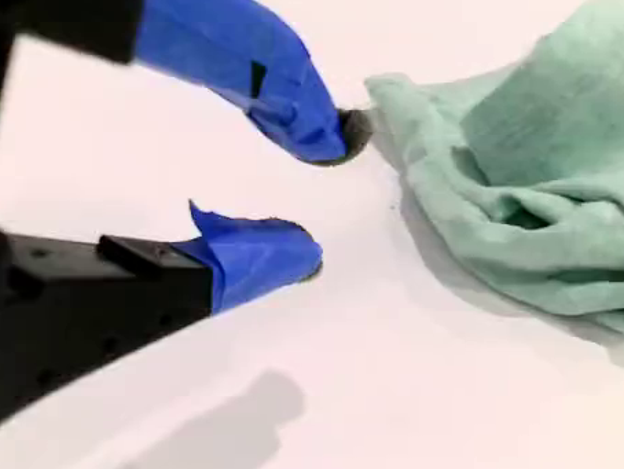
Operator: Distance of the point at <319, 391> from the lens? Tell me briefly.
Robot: From the lens, the point at <319, 391> is about 157 millimeters away.
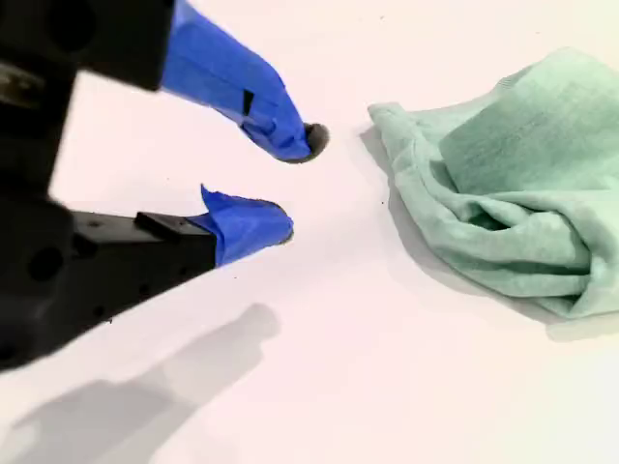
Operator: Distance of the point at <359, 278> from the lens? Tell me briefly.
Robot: From the lens, the point at <359, 278> is about 177 millimeters away.
